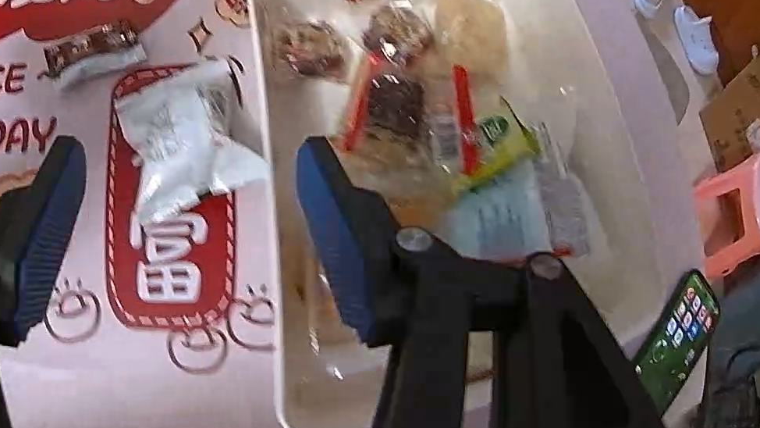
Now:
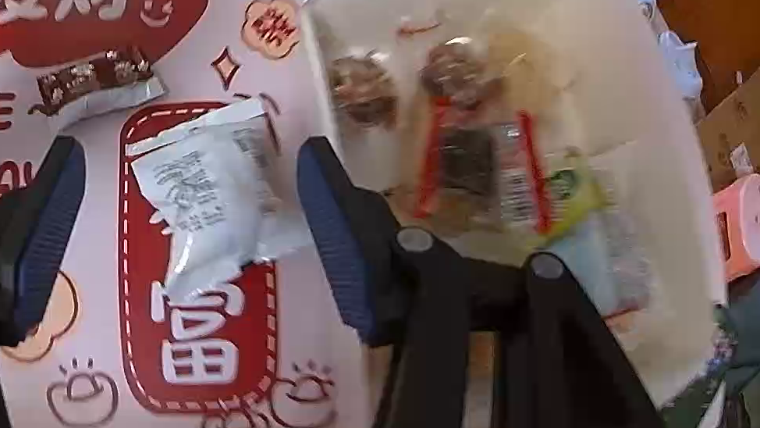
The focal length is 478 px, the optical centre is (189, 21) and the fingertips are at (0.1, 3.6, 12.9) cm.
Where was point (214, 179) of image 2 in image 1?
[176, 120]
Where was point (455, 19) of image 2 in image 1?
out of view
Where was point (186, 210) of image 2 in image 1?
[152, 146]
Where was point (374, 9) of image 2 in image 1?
out of view
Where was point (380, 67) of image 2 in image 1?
[328, 29]
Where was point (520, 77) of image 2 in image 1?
[460, 37]
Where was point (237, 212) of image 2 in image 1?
[195, 147]
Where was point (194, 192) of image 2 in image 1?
[159, 131]
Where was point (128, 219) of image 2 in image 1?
[114, 161]
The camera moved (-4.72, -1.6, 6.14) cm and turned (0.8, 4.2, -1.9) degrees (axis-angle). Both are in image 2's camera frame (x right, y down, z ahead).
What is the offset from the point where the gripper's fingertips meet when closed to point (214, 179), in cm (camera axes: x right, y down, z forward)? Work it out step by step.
Match in image 1: (176, 120)
Lens distortion: small
Without the rotation = (176, 120) rotated by (-0.8, -4.2, 1.9) degrees = (137, 126)
Shift in x = 137 - 214 = -77 px
Pixels from centre = 137 - 189 = -52 px
Depth = (focal length * move right - pixels from centre * move ahead) / shift = (478 * (-4.72) - (-52) * 6.14) / (-77) = (-2256.16 - (-319.28)) / (-77) = -1936.88 / (-77) = 25.2 cm
Right of the camera: about 1.3 cm
Down from the camera: about 8.6 cm
From the fingertips = (right, down, depth) - fingertips = (1.3, 8.6, 25.2) - (0.1, 3.6, 12.9) = (1.2, 5.0, 12.3) cm
Is that point where the fingertips would close? no
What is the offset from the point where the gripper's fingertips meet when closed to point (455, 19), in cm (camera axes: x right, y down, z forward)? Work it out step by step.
Match in image 1: out of view, so can't triangulate
Depth by eye: about 31.2 cm
Right of the camera: about 19.5 cm
Down from the camera: about -0.1 cm
From the fingertips = (right, down, depth) - fingertips = (19.5, -0.1, 31.2) - (0.1, 3.6, 12.9) = (19.4, -3.7, 18.3) cm
Is that point where the fingertips would close? no
